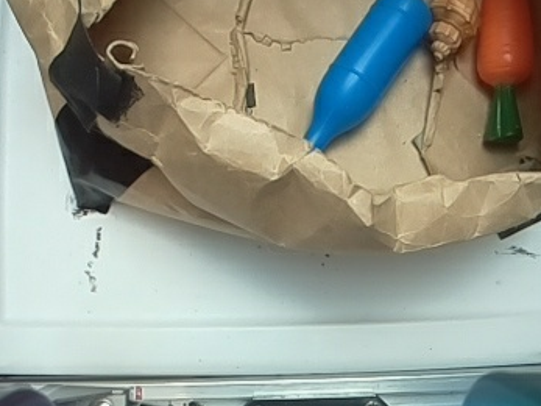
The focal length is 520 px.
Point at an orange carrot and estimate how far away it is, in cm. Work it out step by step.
Pixel: (505, 13)
Endpoints: (477, 33), (532, 33)
Span in the image = 532 - 477 = 55 px
Actual span ~ 2.8 cm
Depth = focal length * actual span / span in the image = 520 * 2.8 / 55 = 26.5 cm
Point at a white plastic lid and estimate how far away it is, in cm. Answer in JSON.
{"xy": [303, 302], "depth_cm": 27.8}
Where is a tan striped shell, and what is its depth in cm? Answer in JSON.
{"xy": [454, 10], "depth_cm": 26.6}
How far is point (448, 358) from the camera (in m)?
0.273
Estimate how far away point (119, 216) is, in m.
0.283
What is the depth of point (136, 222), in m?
0.283
